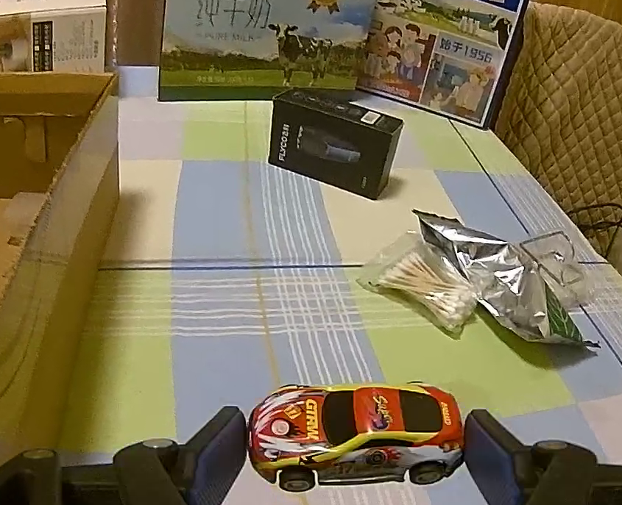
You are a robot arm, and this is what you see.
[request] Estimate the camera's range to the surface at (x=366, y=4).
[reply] Roughly 66.1 cm.
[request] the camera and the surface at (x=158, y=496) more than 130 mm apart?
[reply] No.
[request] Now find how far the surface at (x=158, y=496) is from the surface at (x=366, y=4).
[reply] Roughly 69.3 cm.
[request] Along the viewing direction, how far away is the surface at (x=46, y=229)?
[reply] Roughly 26.5 cm.
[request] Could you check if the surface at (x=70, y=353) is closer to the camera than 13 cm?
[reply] No.
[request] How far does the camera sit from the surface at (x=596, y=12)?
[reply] Roughly 82.4 cm.
